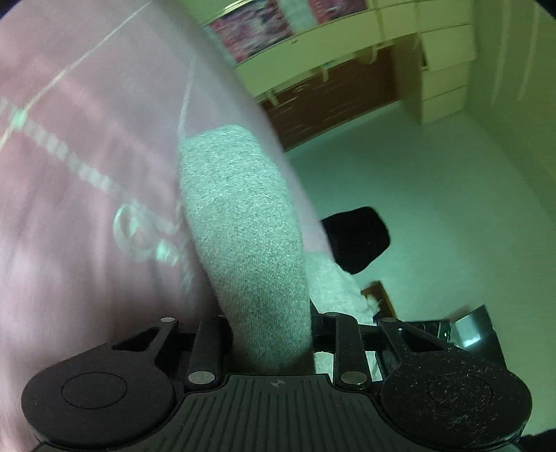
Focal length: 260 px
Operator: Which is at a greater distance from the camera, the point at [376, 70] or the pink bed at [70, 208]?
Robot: the point at [376, 70]
